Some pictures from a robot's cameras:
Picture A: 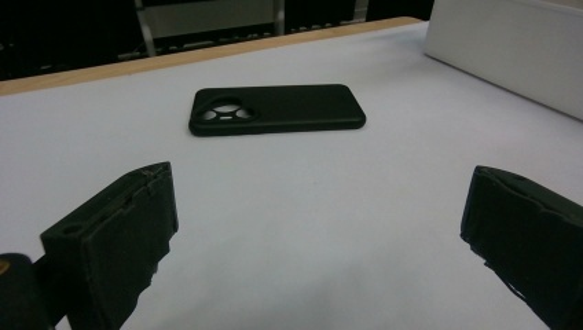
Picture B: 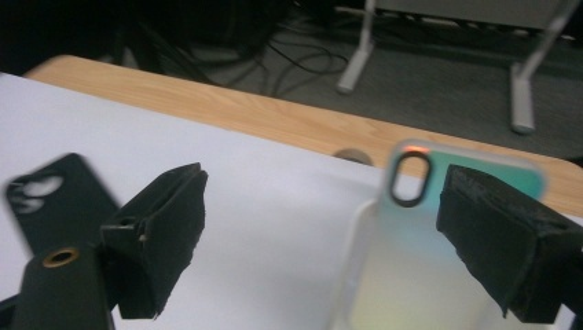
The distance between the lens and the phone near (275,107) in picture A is eleven inches.
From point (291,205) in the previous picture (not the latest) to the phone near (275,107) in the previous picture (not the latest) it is five inches.
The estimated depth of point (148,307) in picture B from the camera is three inches.
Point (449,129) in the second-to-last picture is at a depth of eleven inches.
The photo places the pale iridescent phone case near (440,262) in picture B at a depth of seven inches.
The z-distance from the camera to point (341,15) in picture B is seventy-four inches.
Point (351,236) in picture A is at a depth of eight inches.
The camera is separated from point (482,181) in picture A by three inches.
